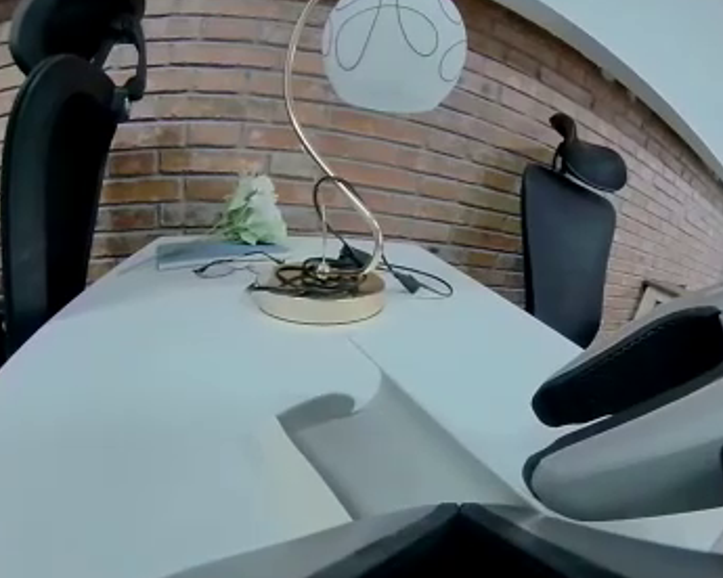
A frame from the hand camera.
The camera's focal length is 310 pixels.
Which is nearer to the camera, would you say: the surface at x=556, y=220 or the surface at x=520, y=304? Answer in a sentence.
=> Between the surface at x=556, y=220 and the surface at x=520, y=304, the lens is nearest to the surface at x=556, y=220.
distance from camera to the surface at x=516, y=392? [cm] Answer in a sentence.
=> In this image, the depth of the surface at x=516, y=392 is roughly 22.6 centimetres.
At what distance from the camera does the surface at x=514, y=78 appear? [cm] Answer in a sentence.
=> The surface at x=514, y=78 appears at a camera distance of 76.6 centimetres.
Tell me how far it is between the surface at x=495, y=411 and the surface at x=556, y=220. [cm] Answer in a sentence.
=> The segment joining the surface at x=495, y=411 and the surface at x=556, y=220 has a length of 69.1 centimetres.
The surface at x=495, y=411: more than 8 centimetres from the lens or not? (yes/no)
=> Yes.
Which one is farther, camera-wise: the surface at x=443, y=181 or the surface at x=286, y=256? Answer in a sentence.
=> Ranking the surface at x=443, y=181 and the surface at x=286, y=256 by depth, the farther comes out as the surface at x=443, y=181.
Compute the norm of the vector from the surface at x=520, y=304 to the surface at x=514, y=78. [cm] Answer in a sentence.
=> Between the surface at x=520, y=304 and the surface at x=514, y=78, the distance is 73.2 centimetres.
